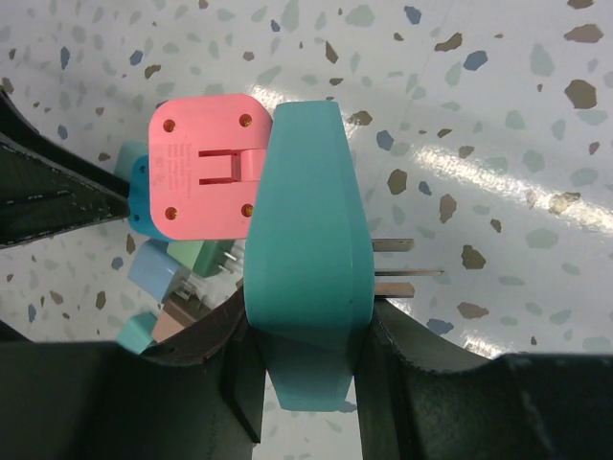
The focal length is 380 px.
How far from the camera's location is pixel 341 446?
313mm

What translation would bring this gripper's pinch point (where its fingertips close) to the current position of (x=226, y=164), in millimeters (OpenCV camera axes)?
(-37, -49, 15)

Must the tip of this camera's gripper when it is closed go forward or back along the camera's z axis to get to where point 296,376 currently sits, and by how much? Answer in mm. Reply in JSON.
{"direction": "back", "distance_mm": 31}

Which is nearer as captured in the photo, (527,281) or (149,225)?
(527,281)

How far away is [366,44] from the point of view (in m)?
0.283

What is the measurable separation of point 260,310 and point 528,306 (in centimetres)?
23.9

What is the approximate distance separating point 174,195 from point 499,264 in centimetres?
22.1

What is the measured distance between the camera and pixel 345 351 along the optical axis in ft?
0.342

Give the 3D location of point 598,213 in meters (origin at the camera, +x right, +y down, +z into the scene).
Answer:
(0.188, -0.015, 0.246)

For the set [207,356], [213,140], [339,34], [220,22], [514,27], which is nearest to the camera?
[207,356]

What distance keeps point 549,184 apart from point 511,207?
0.027 m

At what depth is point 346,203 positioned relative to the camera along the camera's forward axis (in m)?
0.103

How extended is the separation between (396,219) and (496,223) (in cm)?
7.0

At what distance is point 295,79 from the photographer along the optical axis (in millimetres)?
302

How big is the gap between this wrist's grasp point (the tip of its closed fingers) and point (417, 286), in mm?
158

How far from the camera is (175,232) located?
169mm

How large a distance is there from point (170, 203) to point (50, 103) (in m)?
0.322

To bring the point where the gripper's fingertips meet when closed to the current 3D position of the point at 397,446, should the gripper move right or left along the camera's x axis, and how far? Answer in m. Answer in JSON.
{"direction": "right", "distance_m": 0.017}

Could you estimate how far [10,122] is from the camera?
0.269m

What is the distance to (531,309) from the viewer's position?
26.2 centimetres

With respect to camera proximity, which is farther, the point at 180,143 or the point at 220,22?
the point at 220,22

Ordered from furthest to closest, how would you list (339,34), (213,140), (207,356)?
(339,34) > (213,140) > (207,356)

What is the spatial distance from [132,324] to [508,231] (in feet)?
1.053

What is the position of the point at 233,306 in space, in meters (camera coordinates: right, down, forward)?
(-0.023, 0.020, 0.105)

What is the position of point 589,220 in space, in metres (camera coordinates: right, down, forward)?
(0.183, -0.010, 0.248)

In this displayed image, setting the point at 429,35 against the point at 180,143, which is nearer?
the point at 180,143

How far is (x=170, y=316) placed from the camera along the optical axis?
32.3cm
